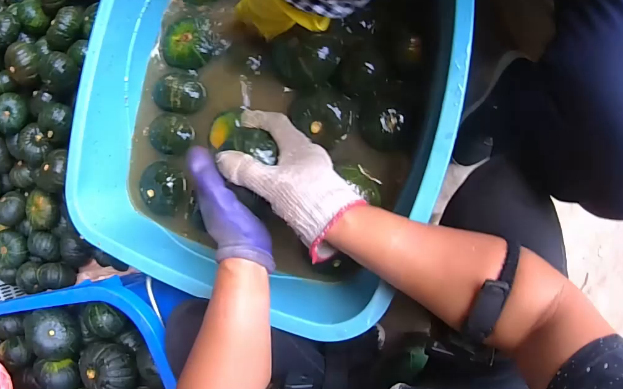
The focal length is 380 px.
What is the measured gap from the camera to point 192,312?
0.403 metres

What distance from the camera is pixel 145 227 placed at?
51.8 cm

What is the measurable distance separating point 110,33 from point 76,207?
251mm

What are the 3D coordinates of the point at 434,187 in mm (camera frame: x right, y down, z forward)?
(127, -6, 376)

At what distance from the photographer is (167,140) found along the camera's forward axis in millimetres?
532

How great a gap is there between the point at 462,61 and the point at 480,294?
0.227 m

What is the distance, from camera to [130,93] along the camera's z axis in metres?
0.517

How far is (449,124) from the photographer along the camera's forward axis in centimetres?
36.8

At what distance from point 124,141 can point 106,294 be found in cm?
24.5

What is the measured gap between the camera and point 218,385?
1.040 feet

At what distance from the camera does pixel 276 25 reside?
475 millimetres

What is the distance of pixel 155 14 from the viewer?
1.649 feet

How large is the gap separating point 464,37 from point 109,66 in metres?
0.458

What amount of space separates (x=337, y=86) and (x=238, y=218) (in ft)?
0.737

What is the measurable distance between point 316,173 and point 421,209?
117 millimetres

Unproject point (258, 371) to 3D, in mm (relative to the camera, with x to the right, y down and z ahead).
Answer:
(-44, 173, 341)

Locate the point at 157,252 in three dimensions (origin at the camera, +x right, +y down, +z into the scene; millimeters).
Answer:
(-200, 78, 467)

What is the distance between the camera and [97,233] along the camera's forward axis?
17.61 inches
